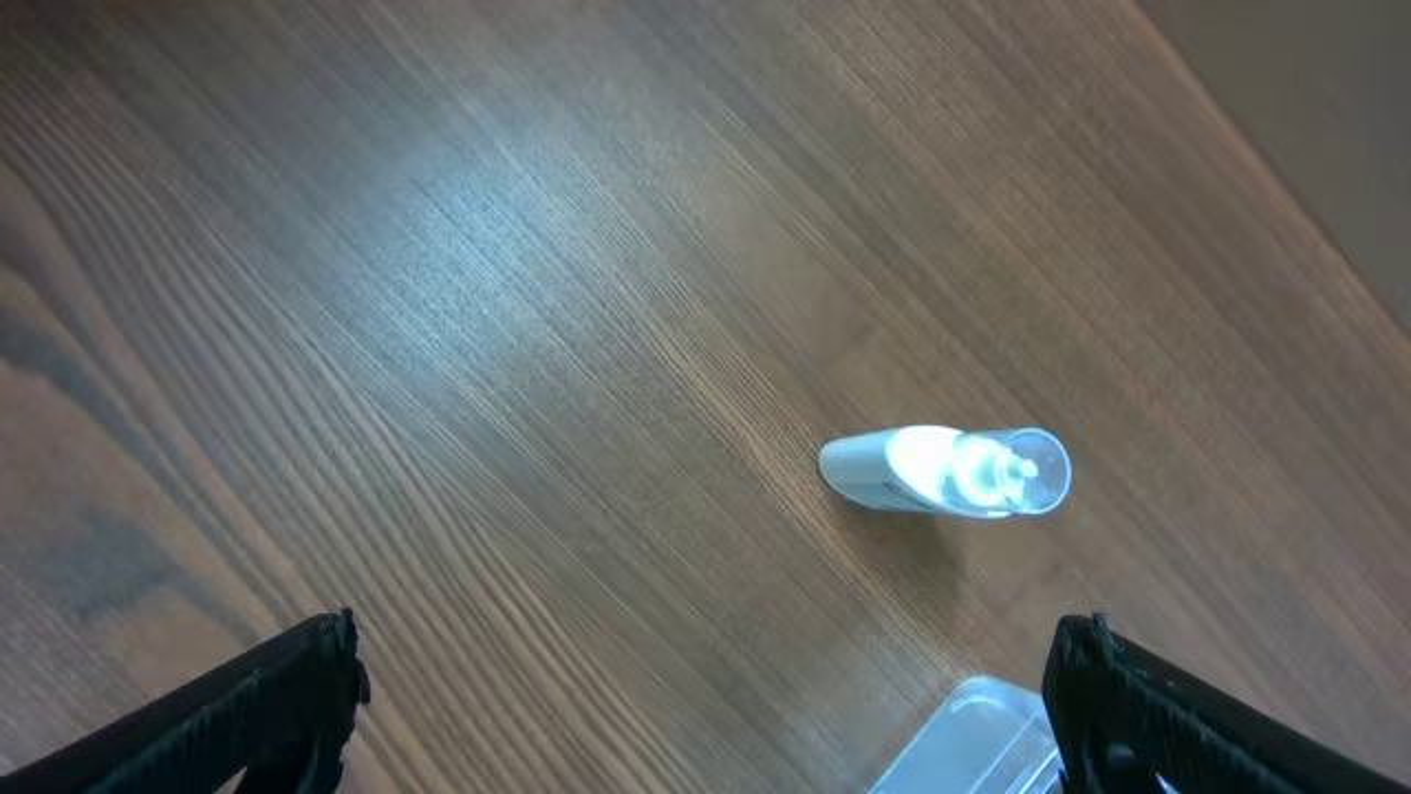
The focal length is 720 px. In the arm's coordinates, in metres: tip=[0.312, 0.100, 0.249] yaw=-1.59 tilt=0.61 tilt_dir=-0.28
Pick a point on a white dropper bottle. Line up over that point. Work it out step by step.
White dropper bottle: at (922, 466)
Spot straight below the gripper: (608, 535)
Gap right in the picture ≈ 0.117 m
Gap up in the picture ≈ 0.031 m
Picture right, in the arm's axes = (cos(yaw), sin(yaw)) = (cos(-1.59), sin(-1.59)) = (-0.019, -1.000)
Picture up, in the arm's axes = (-sin(yaw), cos(yaw)) = (1.000, -0.019)
Move = gap right × picture right + gap up × picture up = 0.117 × (-0.019, -1.000) + 0.031 × (1.000, -0.019) = (0.029, -0.118) m
New position = tip + move = (0.312, 0.100) + (0.029, -0.118) = (0.341, -0.018) m
Distance to move = √(0.029² + (-0.118)²) = 0.122 m
Lined up before the move (within 0.02 m)? 0.122 ≥ 0.02, so no
